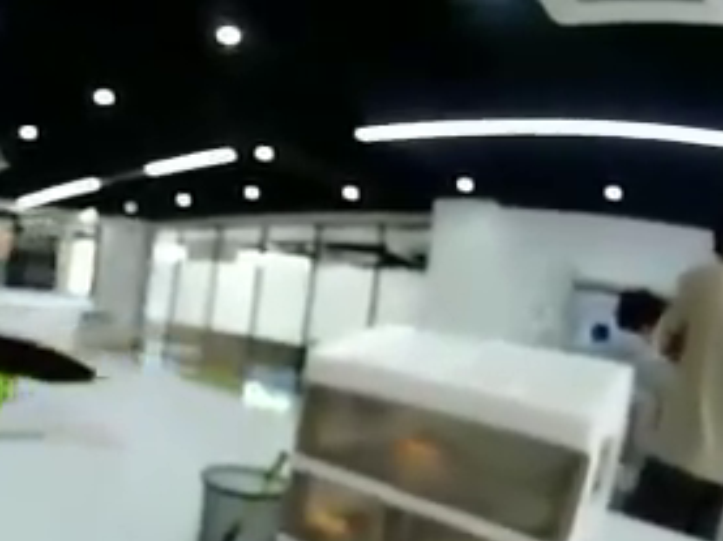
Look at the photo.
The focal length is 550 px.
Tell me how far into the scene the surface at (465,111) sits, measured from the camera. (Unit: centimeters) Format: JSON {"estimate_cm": 389}
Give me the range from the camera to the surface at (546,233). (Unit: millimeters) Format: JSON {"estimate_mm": 5073}
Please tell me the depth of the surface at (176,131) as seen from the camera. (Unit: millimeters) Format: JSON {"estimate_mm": 4501}
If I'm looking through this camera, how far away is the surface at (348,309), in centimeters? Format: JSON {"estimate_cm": 532}
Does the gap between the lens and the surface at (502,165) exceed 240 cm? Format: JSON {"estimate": true}
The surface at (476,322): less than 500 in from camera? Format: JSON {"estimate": true}
